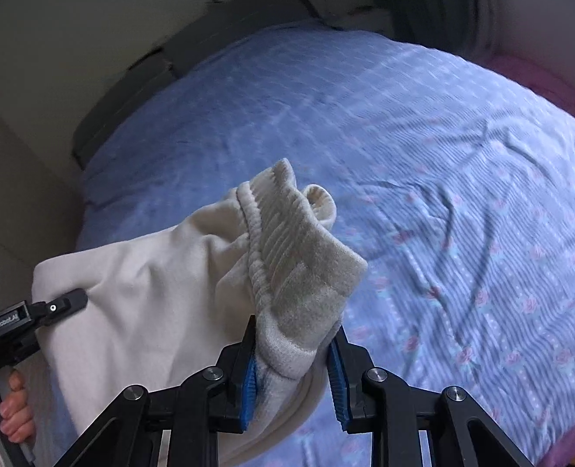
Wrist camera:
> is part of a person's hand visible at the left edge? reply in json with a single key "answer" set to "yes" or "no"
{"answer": "yes"}
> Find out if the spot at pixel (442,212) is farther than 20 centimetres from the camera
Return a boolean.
True
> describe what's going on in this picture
black grippers are holding up a cream piece of fabric with a seam down it, above a wrinkled blue patterned sheet.
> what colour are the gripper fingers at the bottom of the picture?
black
